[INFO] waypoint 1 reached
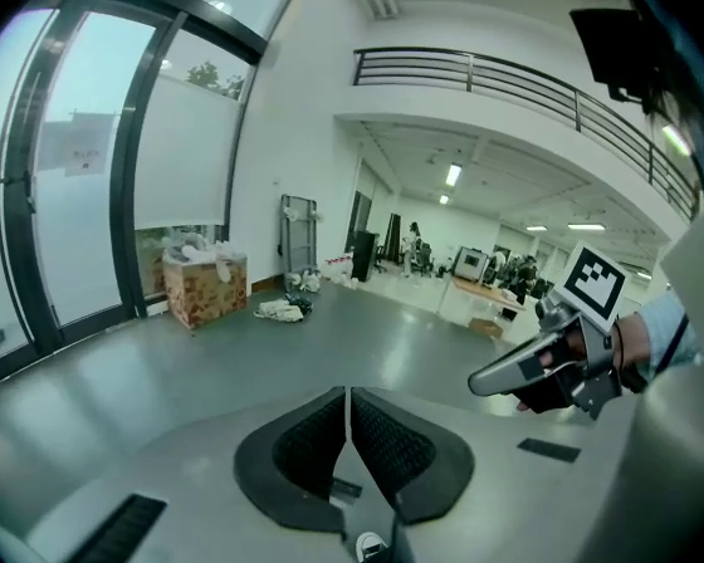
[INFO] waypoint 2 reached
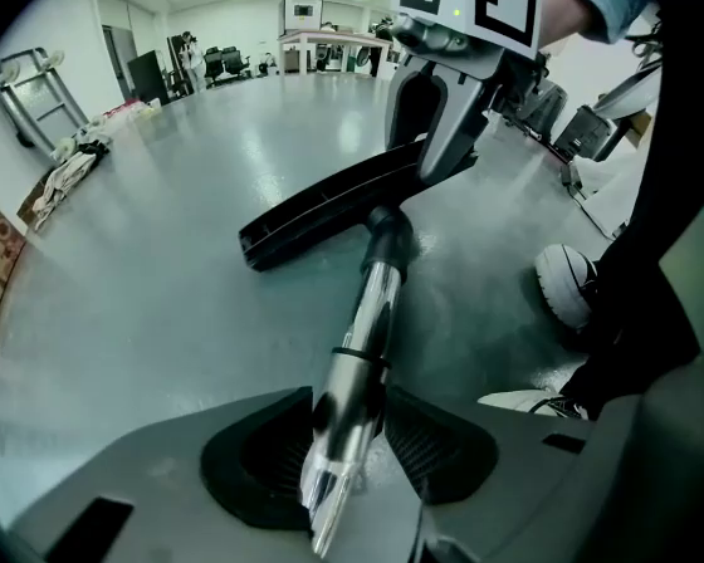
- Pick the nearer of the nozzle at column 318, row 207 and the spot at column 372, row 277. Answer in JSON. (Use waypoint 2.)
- {"estimate": "spot at column 372, row 277"}
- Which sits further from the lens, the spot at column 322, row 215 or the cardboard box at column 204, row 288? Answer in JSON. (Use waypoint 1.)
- {"estimate": "spot at column 322, row 215"}
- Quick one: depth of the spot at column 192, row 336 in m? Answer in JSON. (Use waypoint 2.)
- {"estimate_m": 0.13}
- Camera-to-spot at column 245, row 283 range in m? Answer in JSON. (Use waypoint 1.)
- {"estimate_m": 1.55}
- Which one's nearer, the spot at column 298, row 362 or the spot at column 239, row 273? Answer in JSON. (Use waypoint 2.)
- {"estimate": "spot at column 298, row 362"}
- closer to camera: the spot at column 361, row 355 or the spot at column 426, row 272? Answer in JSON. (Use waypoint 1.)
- {"estimate": "spot at column 361, row 355"}
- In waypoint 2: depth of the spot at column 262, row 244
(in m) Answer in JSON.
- {"estimate_m": 0.16}
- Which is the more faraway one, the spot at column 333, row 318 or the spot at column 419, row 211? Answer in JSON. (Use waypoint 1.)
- {"estimate": "spot at column 419, row 211"}
